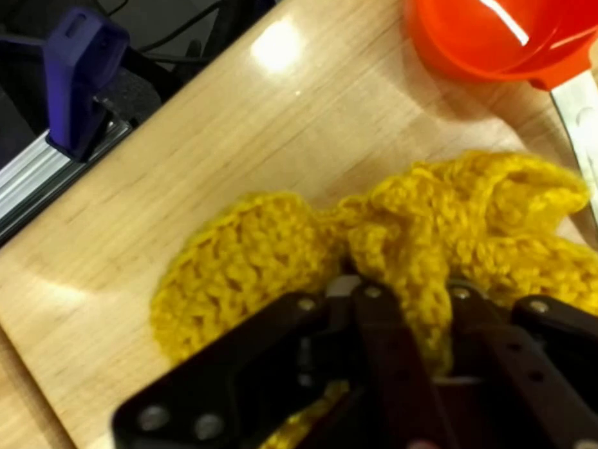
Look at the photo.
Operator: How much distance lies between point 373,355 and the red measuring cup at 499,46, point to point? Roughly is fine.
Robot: 5 inches
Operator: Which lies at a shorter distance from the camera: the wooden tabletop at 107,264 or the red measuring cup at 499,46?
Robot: the red measuring cup
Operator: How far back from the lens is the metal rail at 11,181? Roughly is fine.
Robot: 12 inches
